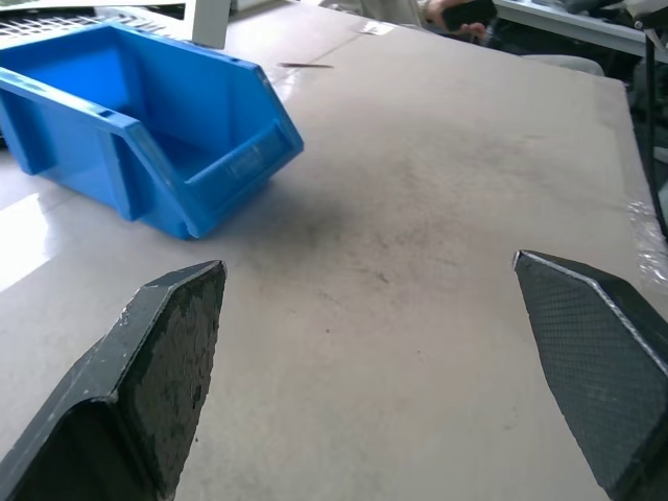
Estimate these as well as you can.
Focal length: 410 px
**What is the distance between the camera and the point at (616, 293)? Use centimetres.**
From the viewpoint of this photo, the point at (616, 293) is 7.0 cm away.

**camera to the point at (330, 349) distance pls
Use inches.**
Along the camera's viewing axis, the point at (330, 349) is 8.3 in out.

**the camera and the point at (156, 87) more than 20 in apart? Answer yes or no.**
No

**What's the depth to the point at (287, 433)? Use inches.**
The z-distance from the camera to the point at (287, 433) is 6.9 in.

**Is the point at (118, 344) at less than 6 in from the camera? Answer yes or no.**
Yes

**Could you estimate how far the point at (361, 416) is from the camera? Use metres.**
Measured from the camera, the point at (361, 416) is 0.183 m away.

